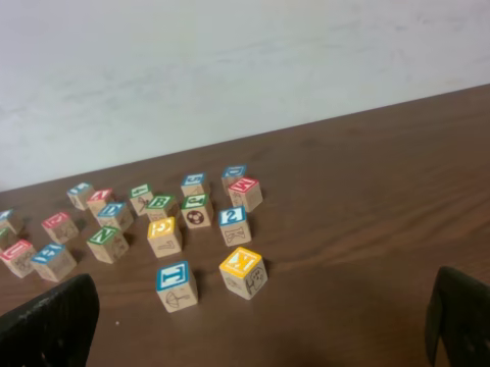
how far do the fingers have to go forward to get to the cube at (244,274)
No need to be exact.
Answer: 6 in.
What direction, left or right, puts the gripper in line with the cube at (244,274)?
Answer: Left.
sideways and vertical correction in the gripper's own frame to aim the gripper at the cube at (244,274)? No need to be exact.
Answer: 1 in left; 5 in down.
